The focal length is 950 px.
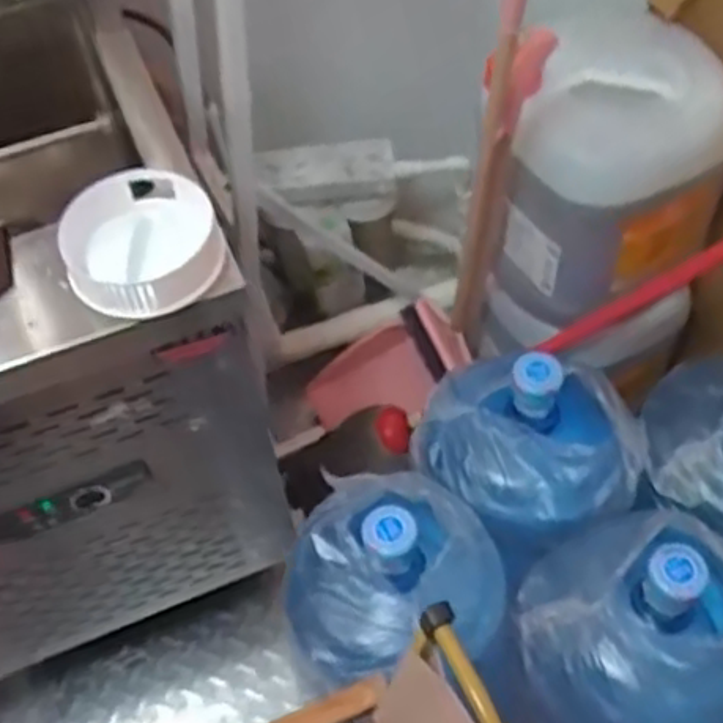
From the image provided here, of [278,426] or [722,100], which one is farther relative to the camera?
[278,426]

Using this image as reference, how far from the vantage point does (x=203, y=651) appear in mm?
1391

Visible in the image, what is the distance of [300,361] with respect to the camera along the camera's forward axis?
64.61 inches

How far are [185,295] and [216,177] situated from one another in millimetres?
527

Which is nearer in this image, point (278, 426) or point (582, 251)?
point (582, 251)

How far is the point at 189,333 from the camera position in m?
0.820

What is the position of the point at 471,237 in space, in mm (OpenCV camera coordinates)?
(147, -165, 1257)

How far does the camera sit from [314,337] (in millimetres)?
1597

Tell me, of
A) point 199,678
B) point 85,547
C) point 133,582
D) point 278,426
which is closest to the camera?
point 85,547

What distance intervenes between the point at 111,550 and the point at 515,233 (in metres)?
0.615

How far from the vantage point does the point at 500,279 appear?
1.300 meters

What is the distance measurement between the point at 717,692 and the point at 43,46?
103.7 cm

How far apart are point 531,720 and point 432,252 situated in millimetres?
946

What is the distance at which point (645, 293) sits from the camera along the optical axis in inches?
43.95

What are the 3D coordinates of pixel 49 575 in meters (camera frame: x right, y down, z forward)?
(-0.350, 0.240, 1.070)

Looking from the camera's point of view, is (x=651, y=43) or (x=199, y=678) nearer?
(x=651, y=43)

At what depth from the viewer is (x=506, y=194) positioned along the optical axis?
1.118 m

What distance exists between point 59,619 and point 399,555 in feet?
1.491

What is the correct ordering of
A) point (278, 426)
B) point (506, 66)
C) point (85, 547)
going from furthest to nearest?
1. point (278, 426)
2. point (85, 547)
3. point (506, 66)

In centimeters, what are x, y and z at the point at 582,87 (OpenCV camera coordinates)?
(25.6, -31.8, 109.7)

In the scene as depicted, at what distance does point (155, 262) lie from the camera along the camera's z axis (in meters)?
0.752

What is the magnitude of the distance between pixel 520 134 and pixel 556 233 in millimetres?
132

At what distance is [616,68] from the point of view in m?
1.110
